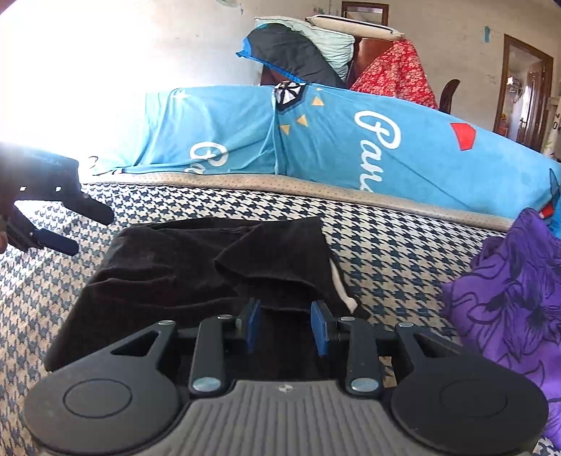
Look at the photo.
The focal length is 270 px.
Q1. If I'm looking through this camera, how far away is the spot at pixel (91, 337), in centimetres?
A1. 16.5 cm

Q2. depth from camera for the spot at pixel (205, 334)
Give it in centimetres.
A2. 7.7 cm

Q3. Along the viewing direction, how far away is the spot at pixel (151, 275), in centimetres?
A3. 23.1 cm

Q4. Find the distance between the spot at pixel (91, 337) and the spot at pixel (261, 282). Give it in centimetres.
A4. 15.9 cm

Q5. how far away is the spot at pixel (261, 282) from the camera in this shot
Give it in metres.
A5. 0.232 m

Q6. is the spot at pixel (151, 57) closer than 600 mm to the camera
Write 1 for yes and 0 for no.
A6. 0

